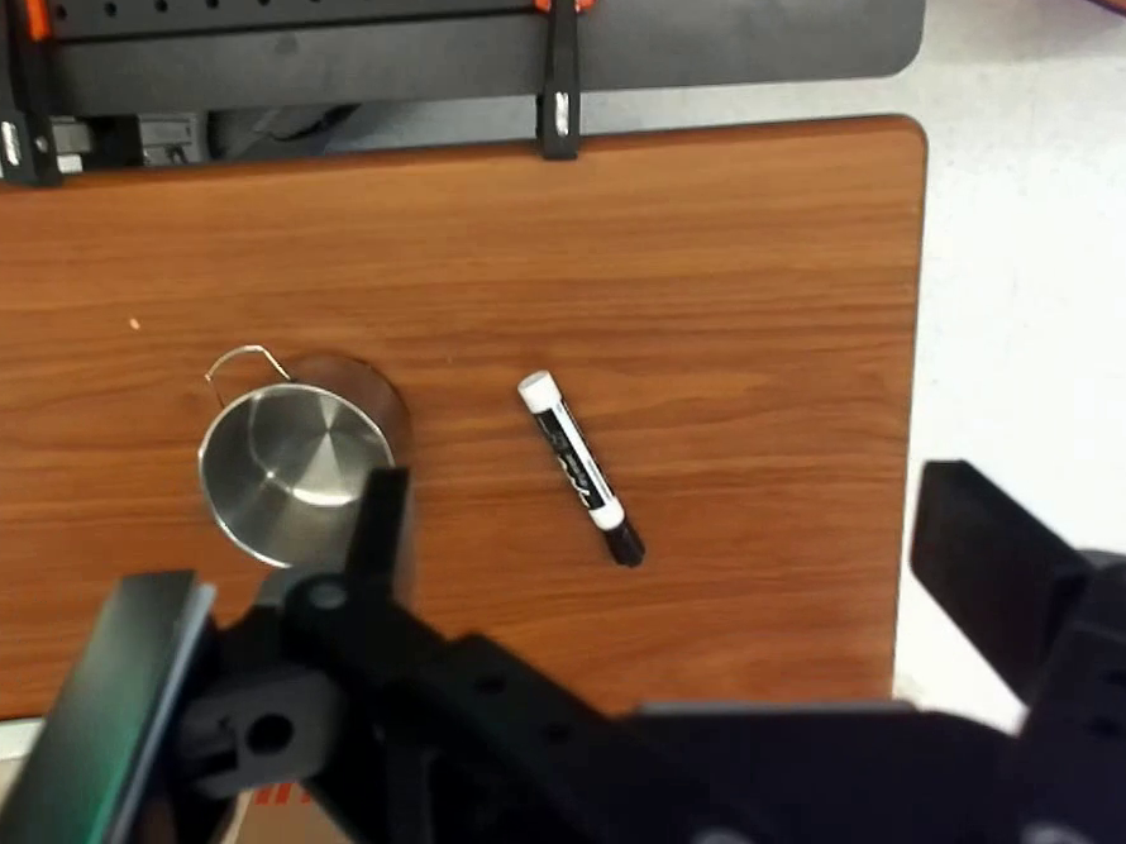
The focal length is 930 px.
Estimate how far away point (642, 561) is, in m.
0.533
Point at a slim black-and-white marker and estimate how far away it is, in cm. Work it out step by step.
Position in the image: (538, 390)
Endpoints: (530, 375), (634, 566)
Apparent span = √((634 − 530)² + (566 − 375)²) = 217 px
Real span ≈ 12.5 cm
Depth = focal length × real span ÷ apparent span = 930 × 12.5 ÷ 217 = 53.6 cm
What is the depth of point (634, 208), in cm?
47.2
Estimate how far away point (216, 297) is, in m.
0.495
